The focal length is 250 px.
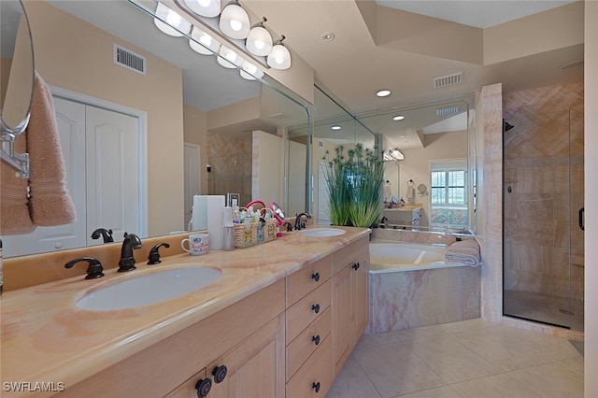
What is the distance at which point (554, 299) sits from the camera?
2.61 m

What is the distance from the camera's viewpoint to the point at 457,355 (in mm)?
1871

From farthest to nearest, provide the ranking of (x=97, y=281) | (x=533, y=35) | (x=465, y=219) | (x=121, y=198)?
(x=465, y=219), (x=533, y=35), (x=121, y=198), (x=97, y=281)

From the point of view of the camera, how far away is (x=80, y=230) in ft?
2.95

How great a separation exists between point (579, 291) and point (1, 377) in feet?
12.6

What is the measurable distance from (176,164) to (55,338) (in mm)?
897

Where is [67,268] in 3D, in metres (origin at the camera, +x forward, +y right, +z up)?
(0.79, -0.74, -0.22)

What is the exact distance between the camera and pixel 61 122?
0.85m

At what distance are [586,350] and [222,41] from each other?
258 cm

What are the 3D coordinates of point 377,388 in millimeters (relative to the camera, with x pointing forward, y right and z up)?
(1551, 493, -1181)

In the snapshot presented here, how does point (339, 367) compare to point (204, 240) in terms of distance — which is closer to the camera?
point (204, 240)

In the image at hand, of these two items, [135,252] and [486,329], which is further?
[486,329]

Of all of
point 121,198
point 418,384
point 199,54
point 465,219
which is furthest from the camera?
point 465,219

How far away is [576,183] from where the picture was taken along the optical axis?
251 cm

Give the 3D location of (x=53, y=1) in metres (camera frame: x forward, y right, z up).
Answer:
(0.85, -0.84, 0.67)

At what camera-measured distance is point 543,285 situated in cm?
272

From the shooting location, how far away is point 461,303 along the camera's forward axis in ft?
7.84

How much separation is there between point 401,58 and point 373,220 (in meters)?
1.75

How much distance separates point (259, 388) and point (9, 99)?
107 centimetres

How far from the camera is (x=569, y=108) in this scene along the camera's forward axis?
8.29 feet

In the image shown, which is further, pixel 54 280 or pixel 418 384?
pixel 418 384

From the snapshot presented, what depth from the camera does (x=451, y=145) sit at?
10.6 feet

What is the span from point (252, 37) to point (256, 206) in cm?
110
